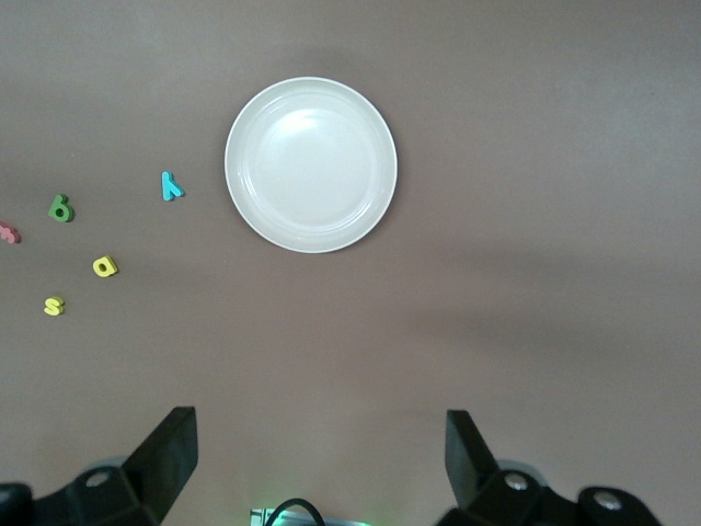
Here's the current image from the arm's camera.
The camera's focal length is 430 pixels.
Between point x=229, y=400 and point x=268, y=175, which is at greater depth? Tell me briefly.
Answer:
As for point x=229, y=400 and point x=268, y=175, the farther away is point x=229, y=400.
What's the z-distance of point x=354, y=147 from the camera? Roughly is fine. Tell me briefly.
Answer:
The distance between the lens and point x=354, y=147 is 498 mm.
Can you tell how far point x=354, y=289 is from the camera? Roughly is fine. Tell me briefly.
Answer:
The distance between the lens and point x=354, y=289 is 553 mm.
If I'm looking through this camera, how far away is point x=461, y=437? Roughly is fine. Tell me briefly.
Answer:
Point x=461, y=437 appears at a camera distance of 127 mm.
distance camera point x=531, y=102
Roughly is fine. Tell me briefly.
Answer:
From where the picture was taken, point x=531, y=102 is about 481 mm away.
